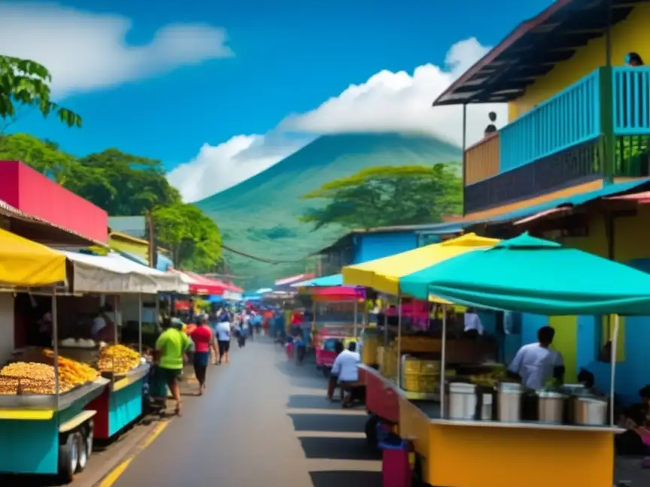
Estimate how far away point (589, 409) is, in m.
8.62
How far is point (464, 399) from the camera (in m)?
8.80
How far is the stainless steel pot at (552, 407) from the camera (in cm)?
872.7
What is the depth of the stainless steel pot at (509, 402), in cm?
876.6
